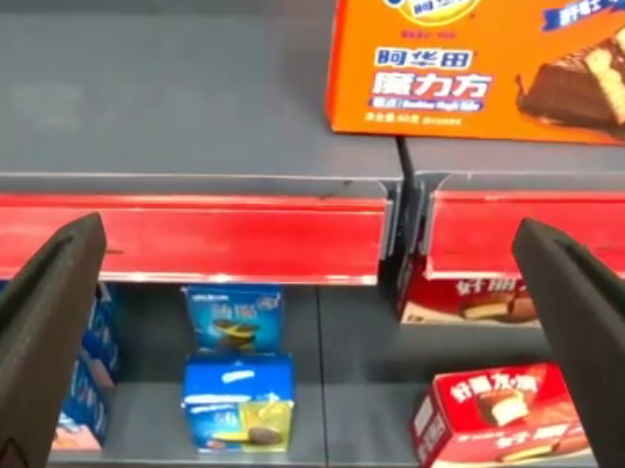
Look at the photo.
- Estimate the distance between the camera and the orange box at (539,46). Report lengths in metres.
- Looks like 0.217 metres.
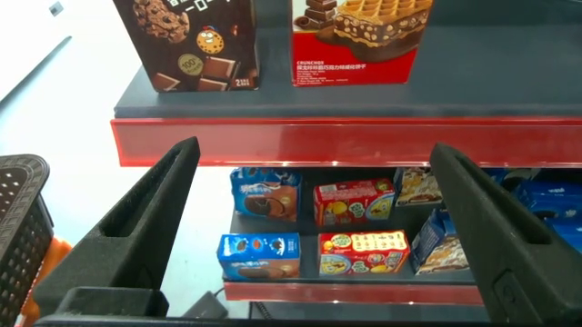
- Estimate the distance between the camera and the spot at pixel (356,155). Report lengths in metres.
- Looks like 0.237 metres.
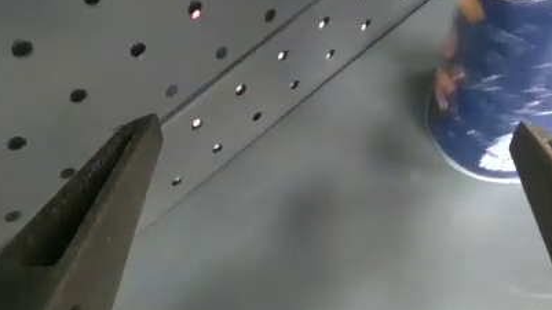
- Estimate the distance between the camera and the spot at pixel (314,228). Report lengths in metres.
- Looks like 0.205 metres.
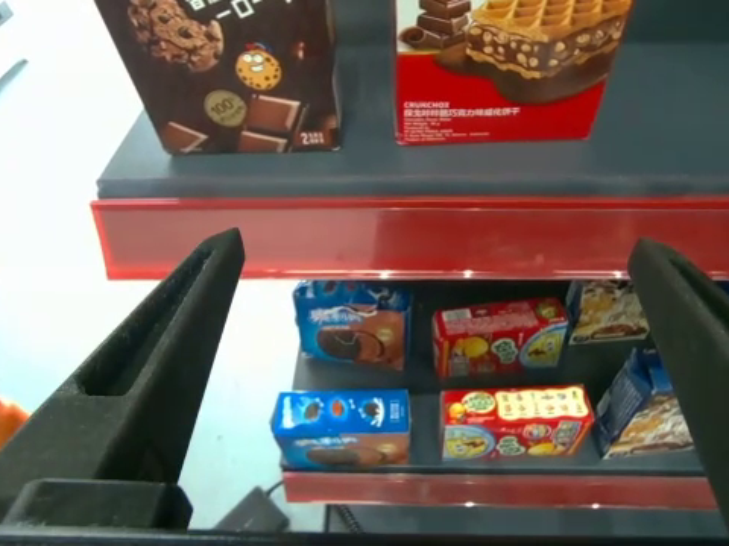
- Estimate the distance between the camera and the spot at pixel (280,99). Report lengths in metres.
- Looks like 0.227 metres.
